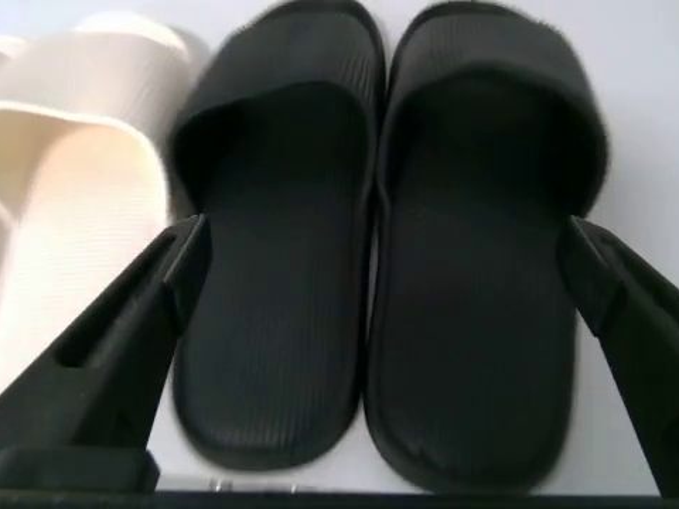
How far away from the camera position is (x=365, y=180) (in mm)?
217

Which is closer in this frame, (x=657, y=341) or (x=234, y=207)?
(x=657, y=341)

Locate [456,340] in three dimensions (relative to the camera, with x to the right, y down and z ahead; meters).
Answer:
(0.050, 0.036, 0.194)

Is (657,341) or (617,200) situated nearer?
(657,341)

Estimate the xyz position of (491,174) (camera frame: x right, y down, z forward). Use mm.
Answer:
(72, -38, 214)

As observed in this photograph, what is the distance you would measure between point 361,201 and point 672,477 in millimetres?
164

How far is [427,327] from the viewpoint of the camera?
197 millimetres

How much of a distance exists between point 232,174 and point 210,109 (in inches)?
1.52

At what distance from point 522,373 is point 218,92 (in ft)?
0.59

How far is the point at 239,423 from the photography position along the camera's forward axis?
19.4cm

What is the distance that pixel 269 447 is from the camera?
7.46 inches

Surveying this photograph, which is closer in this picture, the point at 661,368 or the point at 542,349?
the point at 661,368

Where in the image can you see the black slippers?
[280, 282]

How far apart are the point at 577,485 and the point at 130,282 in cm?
20.3

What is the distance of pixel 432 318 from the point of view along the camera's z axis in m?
0.20

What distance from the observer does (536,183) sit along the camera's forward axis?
0.698 ft

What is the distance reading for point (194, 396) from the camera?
201 mm

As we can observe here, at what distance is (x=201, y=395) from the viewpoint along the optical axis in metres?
0.20
